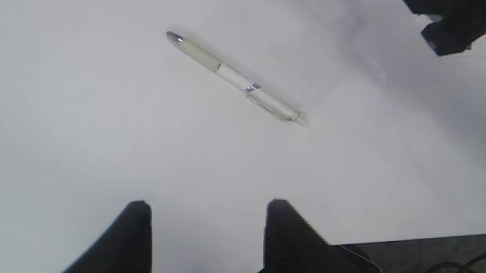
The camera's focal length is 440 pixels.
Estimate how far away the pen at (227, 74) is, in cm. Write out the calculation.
Actual span ≈ 14.7 cm
Edge pixels: (166, 34), (304, 125)
Span in pixels = √((304 - 166)² + (125 - 34)²) = 165 px
Depth = focal length × actual span / span in pixels = 440 × 14.7 / 165 = 39.2 cm
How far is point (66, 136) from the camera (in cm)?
36.6
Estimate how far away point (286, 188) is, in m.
0.39
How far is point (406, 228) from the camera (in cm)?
40.0
